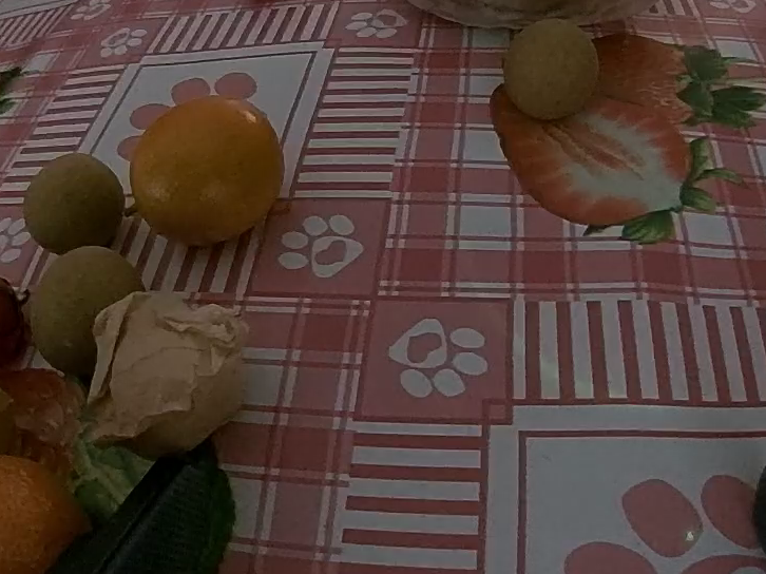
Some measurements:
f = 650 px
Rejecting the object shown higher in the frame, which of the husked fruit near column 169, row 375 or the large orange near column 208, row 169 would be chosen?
the husked fruit

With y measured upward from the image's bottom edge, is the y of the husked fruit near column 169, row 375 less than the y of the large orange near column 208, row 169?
yes

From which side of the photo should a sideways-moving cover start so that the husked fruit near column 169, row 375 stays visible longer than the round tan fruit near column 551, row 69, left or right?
right

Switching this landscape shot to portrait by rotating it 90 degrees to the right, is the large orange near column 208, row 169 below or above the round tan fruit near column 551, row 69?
above

